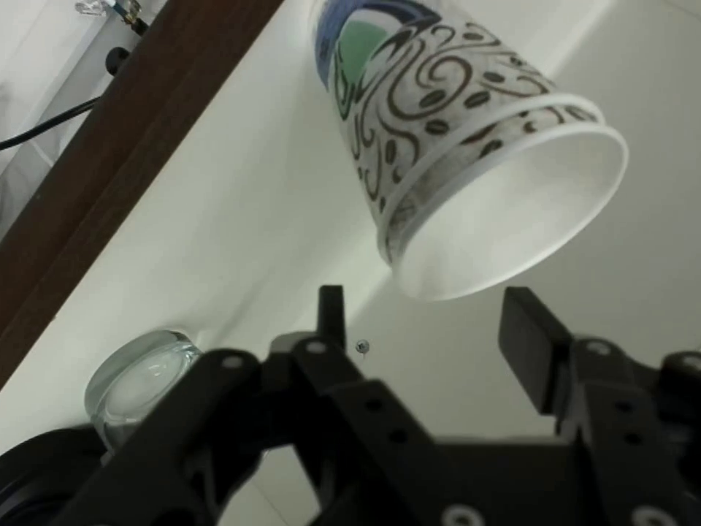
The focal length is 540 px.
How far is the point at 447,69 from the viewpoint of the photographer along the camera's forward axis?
0.561ft

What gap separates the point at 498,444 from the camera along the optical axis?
97 mm

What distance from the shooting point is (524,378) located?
0.152 m

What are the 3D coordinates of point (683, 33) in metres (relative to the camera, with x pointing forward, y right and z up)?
(0.461, 0.277, 0.192)

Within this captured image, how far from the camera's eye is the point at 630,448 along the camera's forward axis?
87 millimetres

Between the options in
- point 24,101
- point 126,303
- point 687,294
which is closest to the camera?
point 126,303

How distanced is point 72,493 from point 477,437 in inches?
12.91

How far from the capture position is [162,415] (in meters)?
0.098

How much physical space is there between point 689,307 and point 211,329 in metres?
0.359

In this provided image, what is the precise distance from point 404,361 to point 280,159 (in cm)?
26.6

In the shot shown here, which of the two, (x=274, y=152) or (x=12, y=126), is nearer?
(x=274, y=152)

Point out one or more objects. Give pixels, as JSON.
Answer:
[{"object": "clear glass", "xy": [135, 384]}]

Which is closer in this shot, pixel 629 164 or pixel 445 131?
pixel 445 131

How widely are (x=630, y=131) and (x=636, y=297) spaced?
0.140 m

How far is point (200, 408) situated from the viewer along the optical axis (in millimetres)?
100

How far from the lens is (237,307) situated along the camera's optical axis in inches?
13.88

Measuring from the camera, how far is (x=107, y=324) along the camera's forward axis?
0.882 feet

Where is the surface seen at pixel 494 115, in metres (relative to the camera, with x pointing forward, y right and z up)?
(0.155, 0.041, 0.042)
